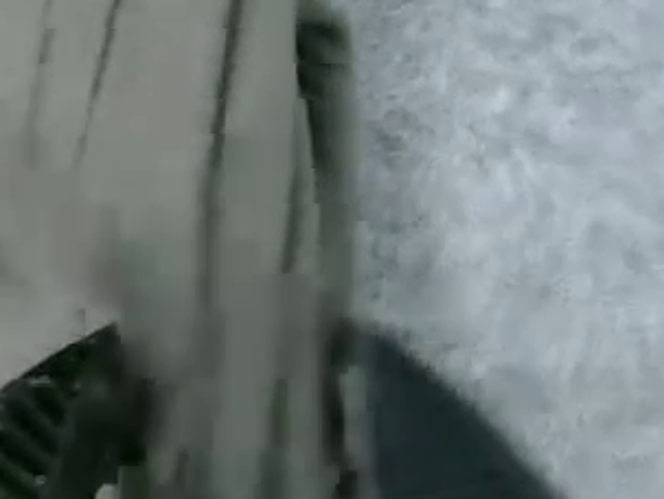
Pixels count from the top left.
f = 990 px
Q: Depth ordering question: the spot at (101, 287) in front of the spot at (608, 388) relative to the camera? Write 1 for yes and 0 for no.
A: 1
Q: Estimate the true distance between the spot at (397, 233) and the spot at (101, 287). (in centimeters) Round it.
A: 5 cm
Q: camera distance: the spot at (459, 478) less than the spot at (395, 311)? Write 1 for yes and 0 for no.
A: 1
